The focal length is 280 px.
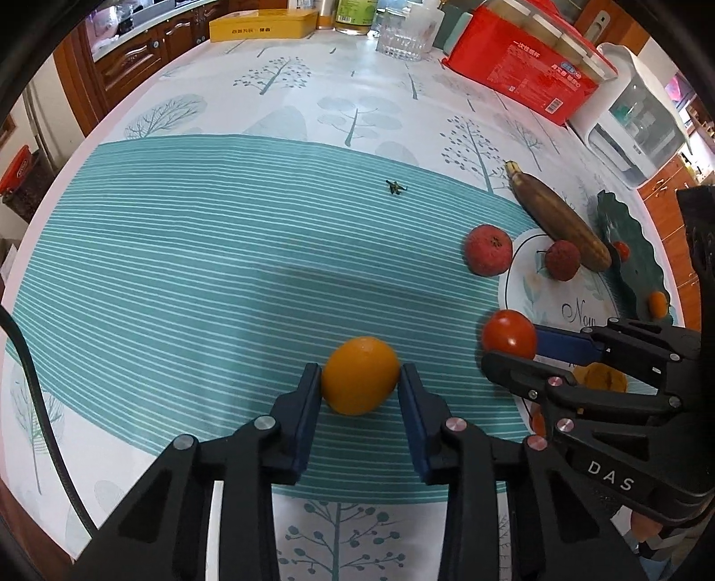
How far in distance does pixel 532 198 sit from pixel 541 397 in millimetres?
178

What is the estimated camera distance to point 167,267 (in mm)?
133

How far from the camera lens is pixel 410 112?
22.8 centimetres

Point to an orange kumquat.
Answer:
[359, 375]

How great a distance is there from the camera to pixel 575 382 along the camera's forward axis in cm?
9.0

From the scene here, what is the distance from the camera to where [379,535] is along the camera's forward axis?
10.6cm

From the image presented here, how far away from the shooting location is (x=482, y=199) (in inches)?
7.81

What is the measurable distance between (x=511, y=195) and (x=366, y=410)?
225mm

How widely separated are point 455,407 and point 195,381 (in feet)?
0.45

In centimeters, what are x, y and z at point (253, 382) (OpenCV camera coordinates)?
(-5.0, 3.9, 12.4)

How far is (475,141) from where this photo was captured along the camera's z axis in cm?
23.3

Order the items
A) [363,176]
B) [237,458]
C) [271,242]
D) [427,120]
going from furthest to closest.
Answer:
[427,120]
[363,176]
[271,242]
[237,458]

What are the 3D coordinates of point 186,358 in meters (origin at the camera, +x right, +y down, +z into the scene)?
(-0.088, 0.028, 0.121)

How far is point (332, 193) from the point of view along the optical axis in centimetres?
17.0

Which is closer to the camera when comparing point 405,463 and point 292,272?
point 405,463

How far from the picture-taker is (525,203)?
0.655 feet

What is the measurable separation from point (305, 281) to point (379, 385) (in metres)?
0.07

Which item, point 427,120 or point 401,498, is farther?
point 427,120
